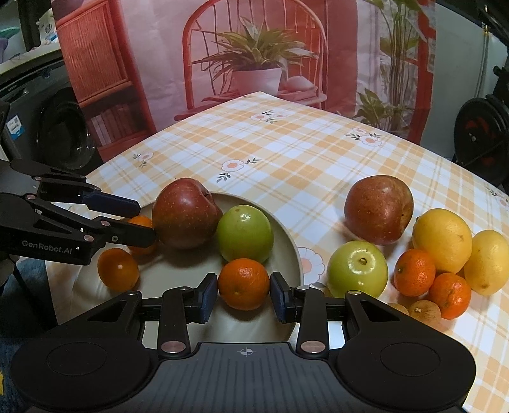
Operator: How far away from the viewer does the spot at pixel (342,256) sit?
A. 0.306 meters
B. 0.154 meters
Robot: B
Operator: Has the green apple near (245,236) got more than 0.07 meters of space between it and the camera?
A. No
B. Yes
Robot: B
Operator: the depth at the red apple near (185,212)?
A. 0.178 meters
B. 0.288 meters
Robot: A
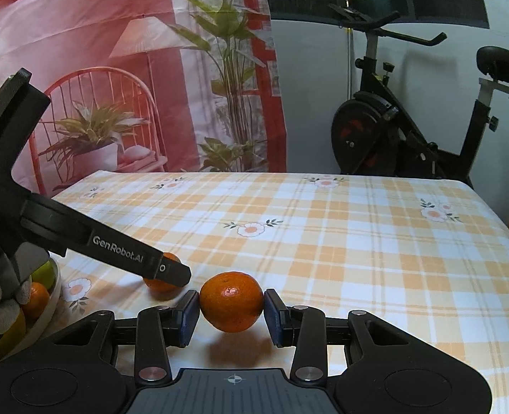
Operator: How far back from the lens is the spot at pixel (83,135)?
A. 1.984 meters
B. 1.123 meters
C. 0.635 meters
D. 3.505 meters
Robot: C
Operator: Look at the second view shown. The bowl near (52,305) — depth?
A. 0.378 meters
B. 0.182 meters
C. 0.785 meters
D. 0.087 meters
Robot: B
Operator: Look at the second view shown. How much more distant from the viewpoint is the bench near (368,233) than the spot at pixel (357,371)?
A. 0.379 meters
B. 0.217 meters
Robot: B
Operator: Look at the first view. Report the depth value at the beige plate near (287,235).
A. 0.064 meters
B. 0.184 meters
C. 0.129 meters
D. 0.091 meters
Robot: B
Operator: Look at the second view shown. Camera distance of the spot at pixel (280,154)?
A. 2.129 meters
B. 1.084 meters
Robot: B
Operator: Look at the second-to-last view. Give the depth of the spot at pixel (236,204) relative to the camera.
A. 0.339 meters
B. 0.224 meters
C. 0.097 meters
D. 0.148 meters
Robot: B
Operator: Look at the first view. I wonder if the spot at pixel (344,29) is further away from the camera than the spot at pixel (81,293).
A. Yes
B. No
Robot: A
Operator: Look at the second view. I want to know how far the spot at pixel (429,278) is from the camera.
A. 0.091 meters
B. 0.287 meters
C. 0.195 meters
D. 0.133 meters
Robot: C
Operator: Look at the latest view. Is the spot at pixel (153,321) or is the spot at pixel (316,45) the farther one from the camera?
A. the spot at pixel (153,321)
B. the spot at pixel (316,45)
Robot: B
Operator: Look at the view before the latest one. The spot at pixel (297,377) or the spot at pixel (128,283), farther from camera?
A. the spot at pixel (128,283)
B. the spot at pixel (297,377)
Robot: A
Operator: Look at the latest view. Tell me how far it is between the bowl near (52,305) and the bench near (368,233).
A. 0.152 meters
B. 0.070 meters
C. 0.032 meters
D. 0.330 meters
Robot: D
